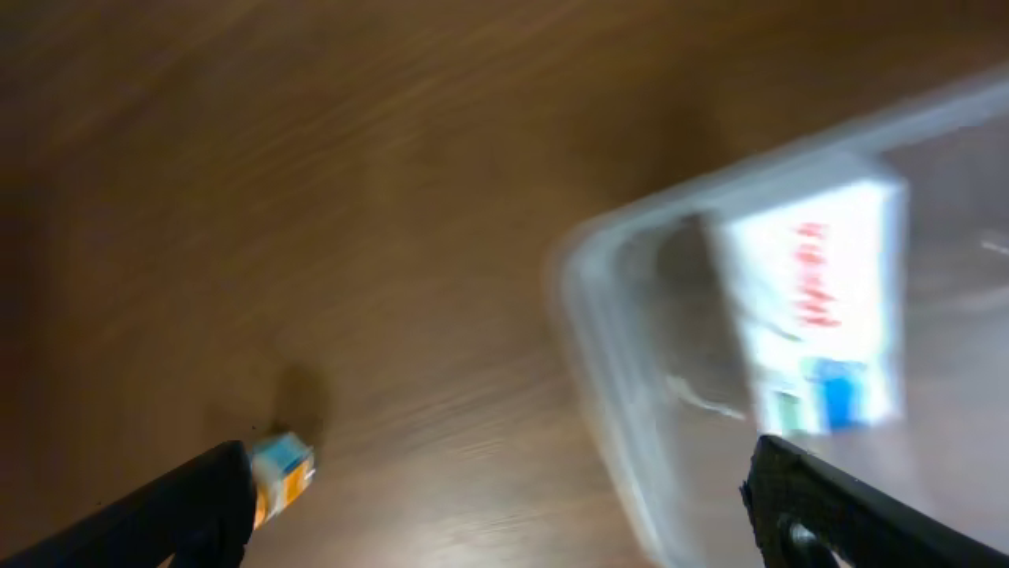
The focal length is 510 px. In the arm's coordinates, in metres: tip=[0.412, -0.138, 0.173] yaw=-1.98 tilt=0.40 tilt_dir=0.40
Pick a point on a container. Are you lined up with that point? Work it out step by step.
Container: at (653, 306)
Where the gripper would land: (604, 290)
Offset right in the picture ~ 0.025 m
Offset up in the picture ~ -0.007 m
Picture right, in the arm's axes = (cos(yaw), sin(yaw)) = (cos(-1.98), sin(-1.98)) = (-0.398, -0.917)
Picture up, in the arm's axes = (-sin(yaw), cos(yaw)) = (0.917, -0.398)
Move = offset right * picture right + offset up * picture up = 0.025 * (-0.398, -0.917) + (-0.007) * (0.917, -0.398) = (-0.016, -0.020) m
Target = tip + move = (0.412, -0.138) + (-0.016, -0.020) = (0.396, -0.158) m
Length of the move = sqrt((-0.016)**2 + (-0.020)**2) = 0.026 m
Lined up (within 0.02 m)? 0.026 >= 0.02, so no
